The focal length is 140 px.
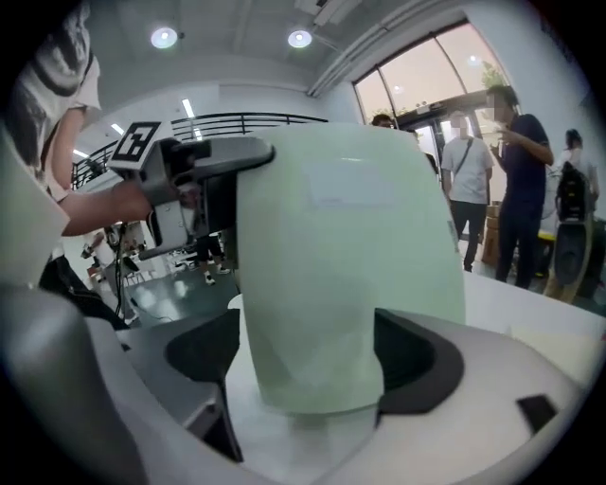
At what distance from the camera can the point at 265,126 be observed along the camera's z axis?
317.6 cm

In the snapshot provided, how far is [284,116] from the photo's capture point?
10.852ft

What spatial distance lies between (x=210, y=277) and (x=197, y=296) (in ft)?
1.433

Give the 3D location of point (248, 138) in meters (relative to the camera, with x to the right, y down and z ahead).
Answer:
(-0.053, -0.098, 0.118)

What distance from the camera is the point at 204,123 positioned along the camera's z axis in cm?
248.6

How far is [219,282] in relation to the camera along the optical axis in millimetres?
2092

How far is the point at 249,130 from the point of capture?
3.029m

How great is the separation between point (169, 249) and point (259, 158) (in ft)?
0.429

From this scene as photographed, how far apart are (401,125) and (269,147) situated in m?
3.869

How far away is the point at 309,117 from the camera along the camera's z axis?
357.7cm

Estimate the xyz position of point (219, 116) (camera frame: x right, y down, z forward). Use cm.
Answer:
(-209.9, -307.4, 259.4)

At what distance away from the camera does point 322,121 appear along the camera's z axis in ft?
12.385

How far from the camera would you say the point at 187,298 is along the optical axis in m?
1.675
